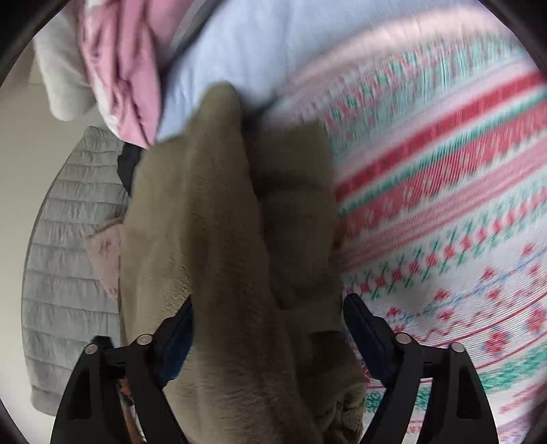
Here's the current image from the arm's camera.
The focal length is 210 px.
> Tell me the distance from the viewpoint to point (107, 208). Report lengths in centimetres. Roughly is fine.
85 centimetres
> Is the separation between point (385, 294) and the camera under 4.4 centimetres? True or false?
false
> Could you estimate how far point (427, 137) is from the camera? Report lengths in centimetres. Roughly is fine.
9 centimetres
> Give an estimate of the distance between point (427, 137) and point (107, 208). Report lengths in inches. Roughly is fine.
48 inches
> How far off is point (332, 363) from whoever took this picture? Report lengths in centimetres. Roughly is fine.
10 centimetres
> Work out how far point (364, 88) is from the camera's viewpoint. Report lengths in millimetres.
117 millimetres
